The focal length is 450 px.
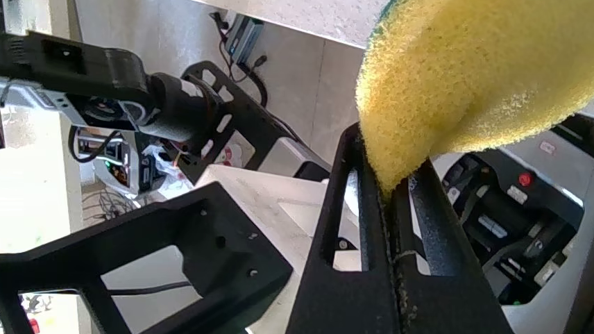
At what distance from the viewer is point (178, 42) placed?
2246mm

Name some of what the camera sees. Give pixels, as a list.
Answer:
- sponge (501, 37)

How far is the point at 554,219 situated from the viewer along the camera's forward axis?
38.23 inches

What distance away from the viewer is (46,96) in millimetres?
472

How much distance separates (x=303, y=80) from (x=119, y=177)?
1.41 metres

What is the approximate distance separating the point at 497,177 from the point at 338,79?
0.72 meters

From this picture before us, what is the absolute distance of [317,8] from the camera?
1.569 ft

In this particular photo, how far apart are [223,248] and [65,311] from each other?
147.3 centimetres

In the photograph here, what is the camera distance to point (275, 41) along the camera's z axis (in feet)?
5.79

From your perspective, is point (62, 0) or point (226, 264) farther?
point (62, 0)

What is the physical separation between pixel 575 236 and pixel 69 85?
3.056 feet

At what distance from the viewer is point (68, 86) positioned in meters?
0.47

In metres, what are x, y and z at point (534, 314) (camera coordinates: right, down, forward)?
(0.535, 0.333, 0.967)

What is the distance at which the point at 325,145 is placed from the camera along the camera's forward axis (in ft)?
5.49

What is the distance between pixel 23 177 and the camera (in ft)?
4.80

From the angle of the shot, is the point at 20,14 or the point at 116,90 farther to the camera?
the point at 20,14

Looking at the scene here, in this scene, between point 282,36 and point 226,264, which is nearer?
point 226,264

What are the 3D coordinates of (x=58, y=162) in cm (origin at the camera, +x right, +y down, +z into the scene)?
(-62.4, -1.4, 123.5)
